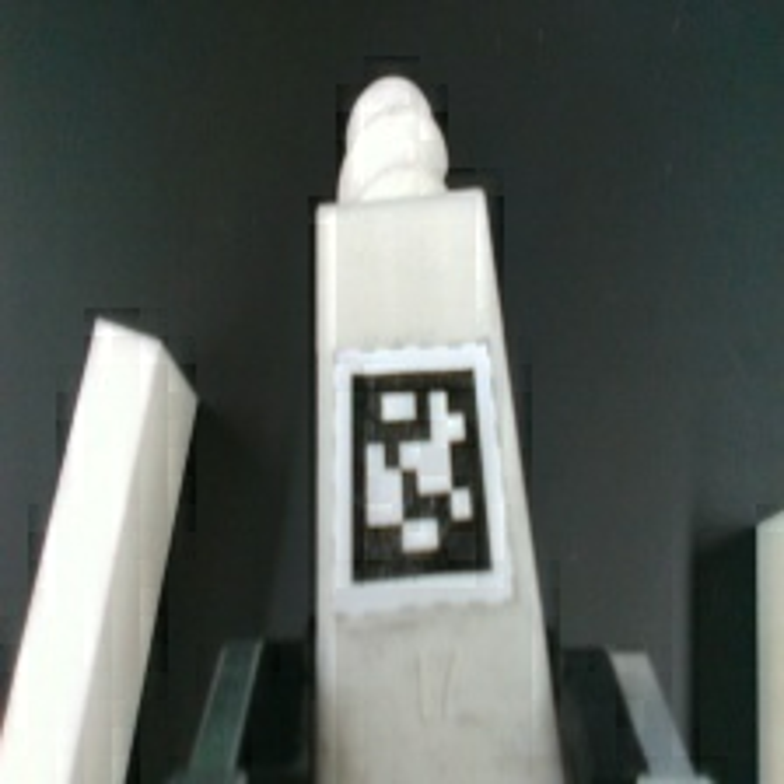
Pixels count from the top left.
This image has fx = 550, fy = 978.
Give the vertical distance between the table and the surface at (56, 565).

3.2cm

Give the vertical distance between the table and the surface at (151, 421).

2.7cm

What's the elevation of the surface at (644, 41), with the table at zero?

0.0cm

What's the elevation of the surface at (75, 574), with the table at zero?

3.2cm

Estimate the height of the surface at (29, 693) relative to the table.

3.2cm

